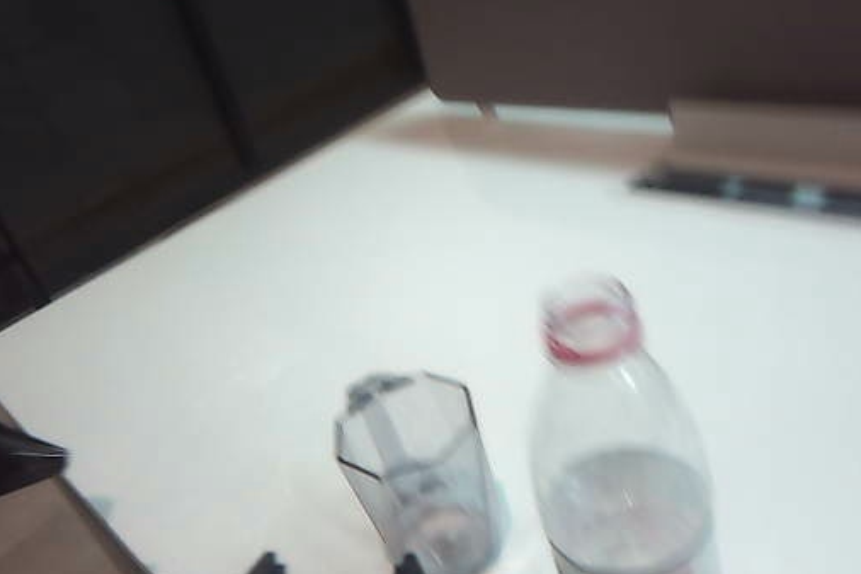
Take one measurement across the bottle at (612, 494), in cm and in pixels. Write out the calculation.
True span ≈ 6.0 cm
Endpoints: (540, 509), (707, 475)
Span in the image = sqrt((707 - 540)^2 + (509 - 475)^2) = 170 px
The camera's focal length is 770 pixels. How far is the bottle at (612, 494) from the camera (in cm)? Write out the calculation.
Depth = focal length * true span / span in the image = 770 * 6.0 / 170 = 27.2 cm
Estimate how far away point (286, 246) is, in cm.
92.4
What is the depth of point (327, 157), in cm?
115.5
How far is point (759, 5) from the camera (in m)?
0.719
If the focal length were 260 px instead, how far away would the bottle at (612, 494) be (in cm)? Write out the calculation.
Depth = focal length * true span / span in the image = 260 * 6.0 / 170 = 9.2 cm
